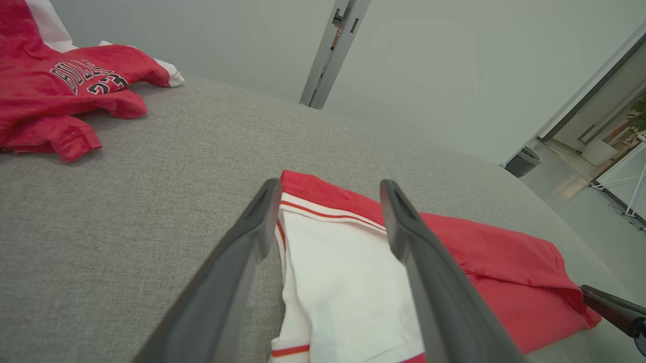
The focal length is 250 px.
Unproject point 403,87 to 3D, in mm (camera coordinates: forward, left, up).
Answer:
(762, -251, 267)

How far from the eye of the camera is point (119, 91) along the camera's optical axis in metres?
0.24

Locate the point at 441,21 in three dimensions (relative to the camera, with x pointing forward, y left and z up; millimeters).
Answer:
(651, -320, 411)

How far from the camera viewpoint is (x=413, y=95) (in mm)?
786

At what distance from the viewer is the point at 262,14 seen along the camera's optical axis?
21.94 inches

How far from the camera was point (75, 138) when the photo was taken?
0.577ft

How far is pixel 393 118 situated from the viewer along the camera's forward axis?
0.83m

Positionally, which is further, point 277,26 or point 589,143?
point 589,143

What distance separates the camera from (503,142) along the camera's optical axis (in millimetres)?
1030

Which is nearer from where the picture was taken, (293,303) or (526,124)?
(293,303)

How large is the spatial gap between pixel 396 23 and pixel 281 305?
0.71 meters

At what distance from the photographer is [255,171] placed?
248mm

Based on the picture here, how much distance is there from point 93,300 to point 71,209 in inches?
2.66

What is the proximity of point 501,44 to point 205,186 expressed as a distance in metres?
0.92

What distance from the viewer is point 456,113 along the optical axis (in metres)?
0.87

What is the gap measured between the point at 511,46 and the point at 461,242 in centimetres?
79.1

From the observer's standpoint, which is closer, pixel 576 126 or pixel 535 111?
pixel 535 111

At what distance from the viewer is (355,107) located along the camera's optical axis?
774mm

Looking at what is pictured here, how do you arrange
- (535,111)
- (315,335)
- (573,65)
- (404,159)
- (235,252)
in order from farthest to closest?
(535,111)
(573,65)
(404,159)
(315,335)
(235,252)

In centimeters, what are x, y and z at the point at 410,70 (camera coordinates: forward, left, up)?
(72.7, -25.9, 30.7)

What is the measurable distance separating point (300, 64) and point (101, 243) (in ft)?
1.99

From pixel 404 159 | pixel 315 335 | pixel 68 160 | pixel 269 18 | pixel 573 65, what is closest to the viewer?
pixel 315 335

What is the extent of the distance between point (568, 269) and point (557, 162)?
3697 mm
